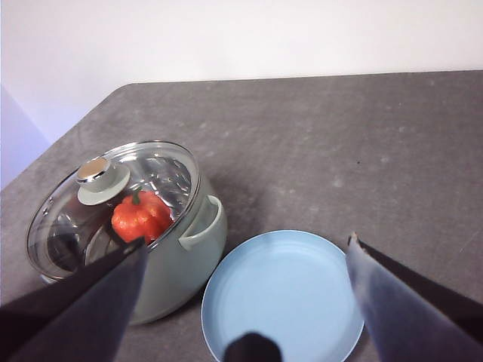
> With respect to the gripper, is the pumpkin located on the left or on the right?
left
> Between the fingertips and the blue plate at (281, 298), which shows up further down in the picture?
the blue plate at (281, 298)
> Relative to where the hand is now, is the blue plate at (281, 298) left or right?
right
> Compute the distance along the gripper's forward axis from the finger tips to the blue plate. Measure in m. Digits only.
0.233
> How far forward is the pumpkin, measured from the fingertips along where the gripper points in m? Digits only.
0.305
